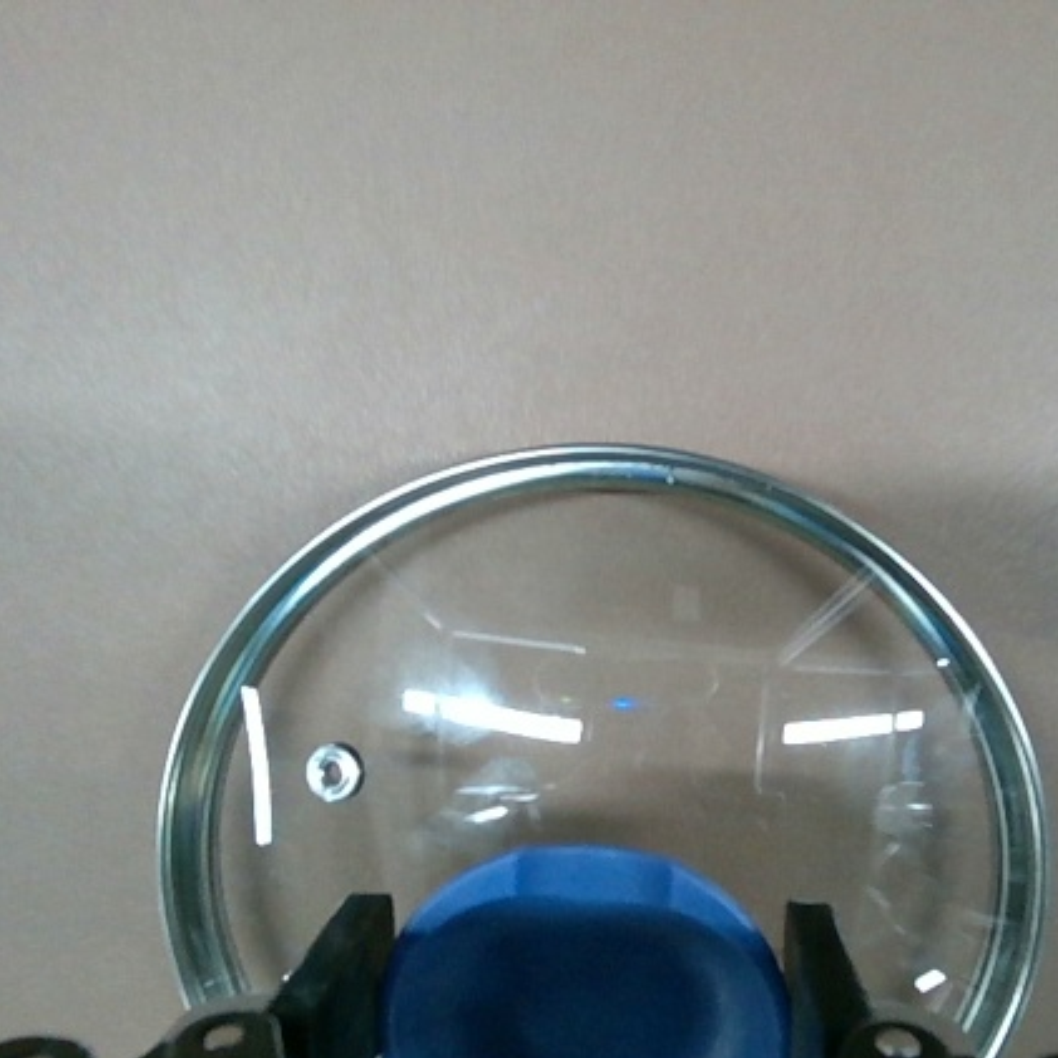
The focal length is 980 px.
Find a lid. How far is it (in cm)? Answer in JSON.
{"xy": [644, 652], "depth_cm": 19.3}
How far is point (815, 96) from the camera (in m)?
0.188
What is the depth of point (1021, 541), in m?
0.199
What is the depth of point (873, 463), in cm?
19.7
